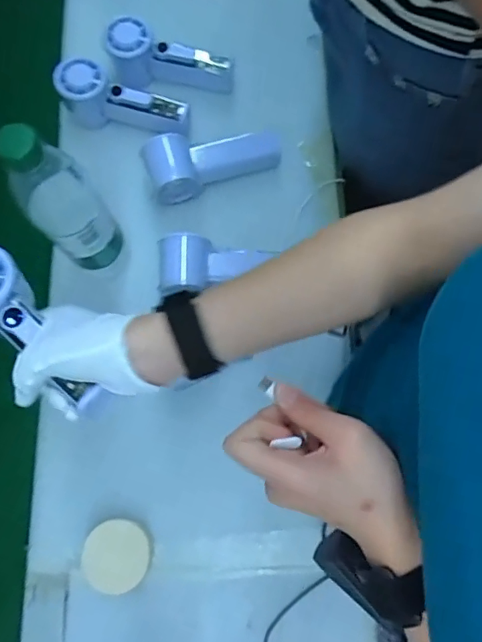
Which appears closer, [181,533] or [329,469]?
[329,469]

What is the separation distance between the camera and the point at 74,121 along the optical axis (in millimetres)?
616

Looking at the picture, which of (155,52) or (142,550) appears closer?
(142,550)

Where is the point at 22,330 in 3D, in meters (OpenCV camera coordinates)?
(-0.156, 0.007, 0.361)

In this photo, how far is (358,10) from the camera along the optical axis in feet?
1.374

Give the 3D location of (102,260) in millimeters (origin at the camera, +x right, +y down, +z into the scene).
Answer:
(-143, -62, 521)

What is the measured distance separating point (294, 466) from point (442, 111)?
1.115 ft

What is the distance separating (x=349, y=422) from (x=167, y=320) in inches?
5.17

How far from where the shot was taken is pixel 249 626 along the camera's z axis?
0.479 metres

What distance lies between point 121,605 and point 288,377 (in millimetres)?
272

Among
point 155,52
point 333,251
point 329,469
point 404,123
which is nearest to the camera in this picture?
point 329,469

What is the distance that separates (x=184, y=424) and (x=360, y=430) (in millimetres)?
259

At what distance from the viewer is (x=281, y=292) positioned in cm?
33.5

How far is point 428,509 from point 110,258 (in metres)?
0.410

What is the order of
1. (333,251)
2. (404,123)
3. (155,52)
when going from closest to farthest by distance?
(333,251)
(404,123)
(155,52)

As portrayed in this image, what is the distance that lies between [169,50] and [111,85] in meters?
0.081

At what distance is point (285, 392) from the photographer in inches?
12.24

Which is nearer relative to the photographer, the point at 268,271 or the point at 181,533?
the point at 268,271

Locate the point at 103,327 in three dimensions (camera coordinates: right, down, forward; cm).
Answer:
(-9.3, 0.4, 33.9)

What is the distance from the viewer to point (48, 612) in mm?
488

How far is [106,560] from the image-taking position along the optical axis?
47.3 centimetres

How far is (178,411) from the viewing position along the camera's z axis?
51.4 centimetres

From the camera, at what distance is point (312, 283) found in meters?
0.332
